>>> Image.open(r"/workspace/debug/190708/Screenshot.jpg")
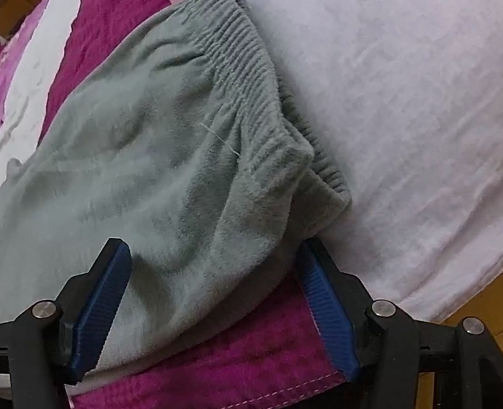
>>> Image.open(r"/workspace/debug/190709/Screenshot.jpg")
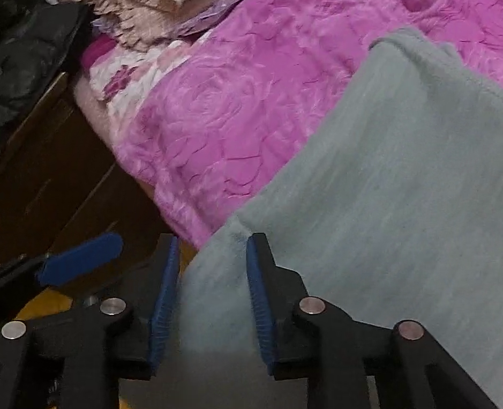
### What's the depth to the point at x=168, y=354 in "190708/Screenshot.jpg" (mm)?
Roughly 114mm

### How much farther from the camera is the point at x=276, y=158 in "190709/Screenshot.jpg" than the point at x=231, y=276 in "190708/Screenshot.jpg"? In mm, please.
111mm

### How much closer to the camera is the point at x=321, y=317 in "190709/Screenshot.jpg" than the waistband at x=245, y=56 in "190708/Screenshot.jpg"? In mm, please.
30mm

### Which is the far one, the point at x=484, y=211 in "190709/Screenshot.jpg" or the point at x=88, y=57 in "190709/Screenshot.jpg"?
The point at x=88, y=57 in "190709/Screenshot.jpg"

